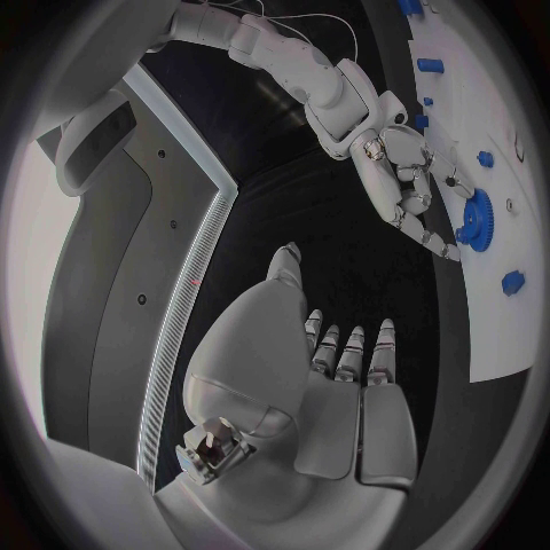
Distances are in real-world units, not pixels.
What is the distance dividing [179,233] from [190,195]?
0.350 meters

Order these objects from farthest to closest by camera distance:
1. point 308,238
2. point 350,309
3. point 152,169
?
point 152,169 → point 308,238 → point 350,309

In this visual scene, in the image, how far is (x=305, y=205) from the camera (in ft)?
2.925

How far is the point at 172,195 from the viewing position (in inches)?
49.82

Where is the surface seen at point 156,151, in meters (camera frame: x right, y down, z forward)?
(-1.199, -0.985, 1.101)

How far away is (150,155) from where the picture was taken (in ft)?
3.476

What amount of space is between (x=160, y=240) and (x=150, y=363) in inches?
35.82

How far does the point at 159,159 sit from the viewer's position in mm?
1139

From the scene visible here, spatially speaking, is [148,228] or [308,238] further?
[148,228]

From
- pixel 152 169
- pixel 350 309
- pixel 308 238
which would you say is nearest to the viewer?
pixel 350 309

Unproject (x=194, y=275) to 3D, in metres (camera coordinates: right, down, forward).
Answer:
(-0.775, -0.001, 1.355)

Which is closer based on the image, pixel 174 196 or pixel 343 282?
pixel 343 282

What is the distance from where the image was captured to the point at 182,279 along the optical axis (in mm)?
1326

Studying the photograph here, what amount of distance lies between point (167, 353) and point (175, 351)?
0.080m

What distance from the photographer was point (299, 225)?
2.820ft

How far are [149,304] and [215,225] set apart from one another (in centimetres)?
89.1

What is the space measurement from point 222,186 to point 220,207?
251mm

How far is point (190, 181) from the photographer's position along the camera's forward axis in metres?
1.405

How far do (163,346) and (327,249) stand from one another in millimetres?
1443

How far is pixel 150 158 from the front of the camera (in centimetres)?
106.5

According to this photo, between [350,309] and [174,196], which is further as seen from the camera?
[174,196]

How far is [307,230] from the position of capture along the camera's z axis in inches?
31.85

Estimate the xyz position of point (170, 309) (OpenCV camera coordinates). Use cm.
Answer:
(-98.0, 25.1, 123.6)
